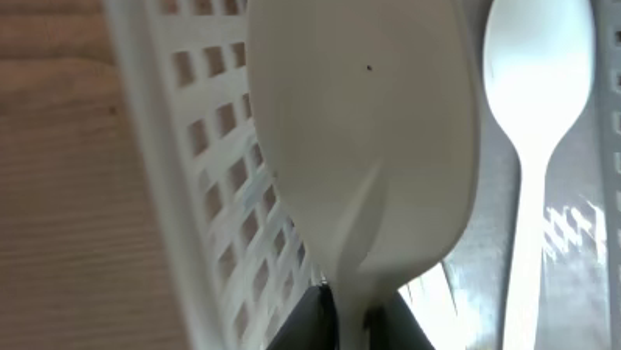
Would you say the point at (x=133, y=285) lies more than 8 cm from where the camera is? -> Yes.
From where this photo was taken, how far away is the point at (x=519, y=263)? Measure in cm. -> 17.9 cm.
distance from camera to the point at (x=394, y=311)? Measure in cm. -> 8.0 cm.
does the point at (x=388, y=254) exceed 10 cm in distance from the camera -> No.
So how far away from us is the point at (x=173, y=198) in this picture? Measure in cm. -> 9.3 cm.
Can you tell how far the point at (x=243, y=294) is from the camera? Measure in cm. -> 11.3 cm.
What's the distance between the point at (x=394, y=311) and the point at (x=519, y=263)? Measure in cm. -> 11.7 cm.
Estimate depth: the point at (x=442, y=335). Measure in cm. -> 19.0 cm.
